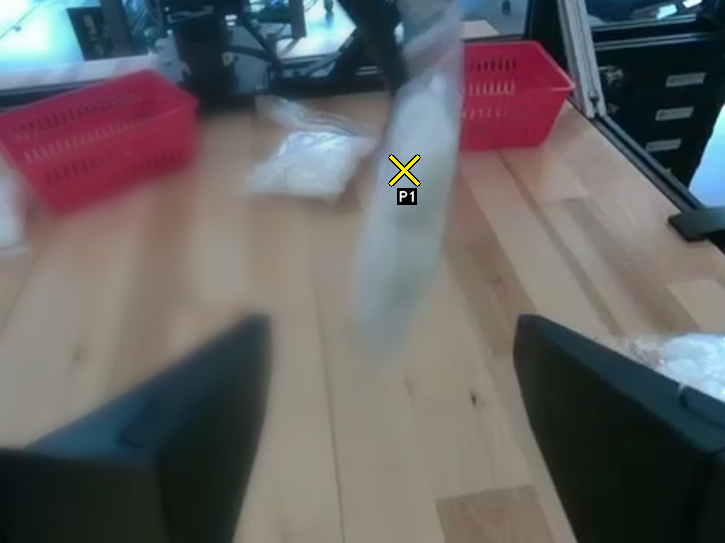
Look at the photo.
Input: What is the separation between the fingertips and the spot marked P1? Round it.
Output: roughly 5 cm
